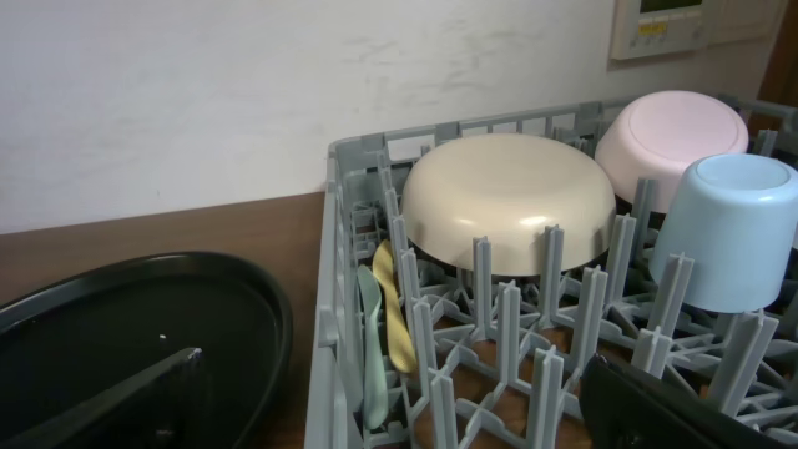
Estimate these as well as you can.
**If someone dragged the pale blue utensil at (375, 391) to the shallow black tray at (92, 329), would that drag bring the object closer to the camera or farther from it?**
farther

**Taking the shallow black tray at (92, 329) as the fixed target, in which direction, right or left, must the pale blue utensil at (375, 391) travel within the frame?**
left

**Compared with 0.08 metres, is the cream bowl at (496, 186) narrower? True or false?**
false

